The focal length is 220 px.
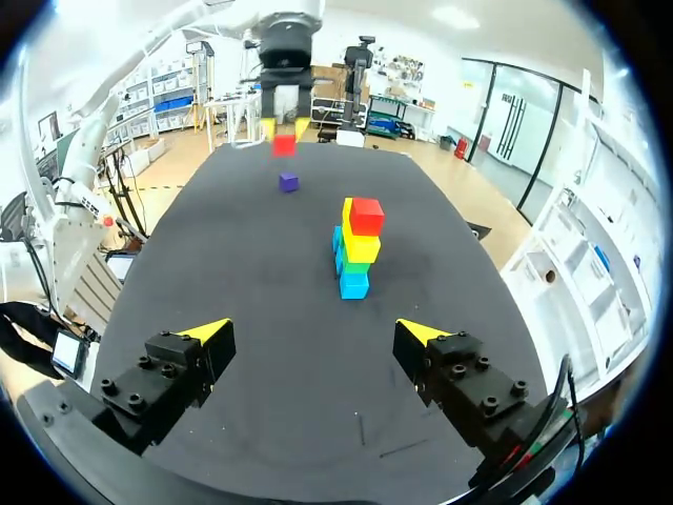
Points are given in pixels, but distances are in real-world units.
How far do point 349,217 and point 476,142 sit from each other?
4.94 m

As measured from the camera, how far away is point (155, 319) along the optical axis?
0.22 meters

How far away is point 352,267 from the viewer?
10.41 inches

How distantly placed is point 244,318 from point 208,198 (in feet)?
0.96

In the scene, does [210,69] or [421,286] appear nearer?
[421,286]

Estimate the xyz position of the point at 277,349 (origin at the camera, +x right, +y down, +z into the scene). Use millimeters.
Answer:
(-51, 117, 225)

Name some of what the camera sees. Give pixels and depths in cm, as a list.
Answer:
- purple cube (289, 182): 44.7 cm
- held red cube (285, 145): 28.6 cm

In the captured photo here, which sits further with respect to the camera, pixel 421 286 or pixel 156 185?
pixel 156 185

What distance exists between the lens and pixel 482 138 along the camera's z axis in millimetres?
3471

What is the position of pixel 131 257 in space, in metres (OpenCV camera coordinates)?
(-0.869, 0.056, 0.737)

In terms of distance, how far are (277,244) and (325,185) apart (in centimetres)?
21.6

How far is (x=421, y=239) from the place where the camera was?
392 millimetres

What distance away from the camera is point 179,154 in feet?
7.85

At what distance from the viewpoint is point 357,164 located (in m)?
0.60

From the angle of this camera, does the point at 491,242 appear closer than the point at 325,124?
Yes

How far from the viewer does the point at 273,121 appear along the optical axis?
0.901ft

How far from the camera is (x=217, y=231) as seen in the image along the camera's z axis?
1.143 ft

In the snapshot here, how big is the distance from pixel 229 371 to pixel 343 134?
105.01 inches
